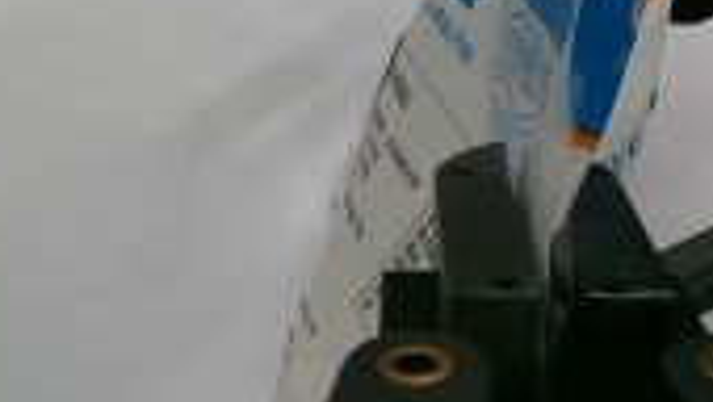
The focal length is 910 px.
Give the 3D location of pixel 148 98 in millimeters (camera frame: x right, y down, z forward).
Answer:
(-74, -37, 337)

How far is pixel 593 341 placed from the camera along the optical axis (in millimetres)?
81

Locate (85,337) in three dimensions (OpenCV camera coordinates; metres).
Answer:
(-0.080, 0.041, 0.280)

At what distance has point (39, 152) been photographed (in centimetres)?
31.2

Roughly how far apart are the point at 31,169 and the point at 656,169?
0.248 metres

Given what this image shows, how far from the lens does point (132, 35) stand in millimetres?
351

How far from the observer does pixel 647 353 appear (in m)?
0.080

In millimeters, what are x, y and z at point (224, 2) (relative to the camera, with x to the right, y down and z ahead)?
(-52, -80, 374)

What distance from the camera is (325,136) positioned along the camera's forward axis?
0.348m

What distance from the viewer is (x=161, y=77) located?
0.343 metres

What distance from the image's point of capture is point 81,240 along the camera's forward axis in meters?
0.298

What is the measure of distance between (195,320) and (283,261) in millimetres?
37

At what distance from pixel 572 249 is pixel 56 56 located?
28.5 cm

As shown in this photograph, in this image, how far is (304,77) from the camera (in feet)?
1.187

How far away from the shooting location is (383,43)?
387mm
